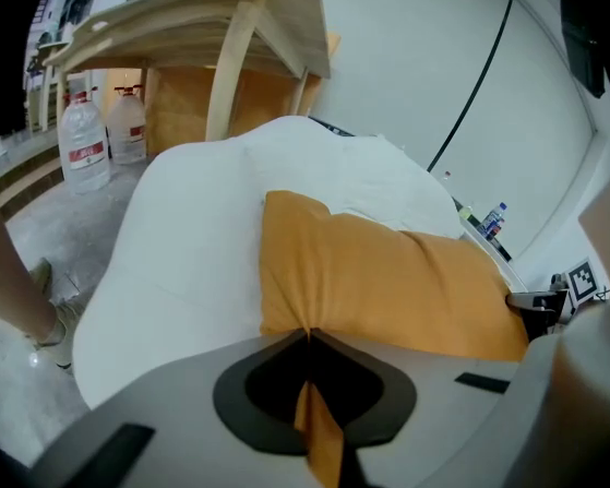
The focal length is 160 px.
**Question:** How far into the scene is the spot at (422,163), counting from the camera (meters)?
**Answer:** About 0.97 m

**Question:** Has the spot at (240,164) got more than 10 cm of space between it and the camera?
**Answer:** Yes

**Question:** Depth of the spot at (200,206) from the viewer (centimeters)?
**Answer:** About 15 cm

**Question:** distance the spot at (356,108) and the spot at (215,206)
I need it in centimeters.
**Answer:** About 118 cm

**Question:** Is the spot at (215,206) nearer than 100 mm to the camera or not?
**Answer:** No

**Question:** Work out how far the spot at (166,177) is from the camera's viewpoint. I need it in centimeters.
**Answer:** About 15 cm

